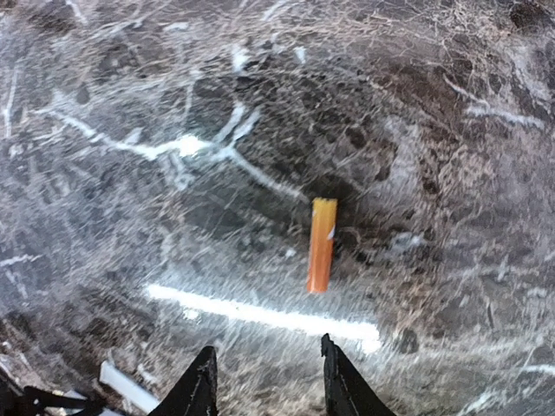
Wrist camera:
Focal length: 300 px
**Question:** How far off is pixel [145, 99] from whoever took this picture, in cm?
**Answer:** about 15.2 cm

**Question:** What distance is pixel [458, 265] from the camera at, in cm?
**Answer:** about 12.2 cm

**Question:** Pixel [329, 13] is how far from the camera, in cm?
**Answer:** about 12.1 cm

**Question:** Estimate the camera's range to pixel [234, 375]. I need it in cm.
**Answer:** about 16.2 cm

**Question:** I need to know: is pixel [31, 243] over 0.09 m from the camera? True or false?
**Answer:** true

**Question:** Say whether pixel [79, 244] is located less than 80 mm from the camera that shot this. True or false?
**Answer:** false

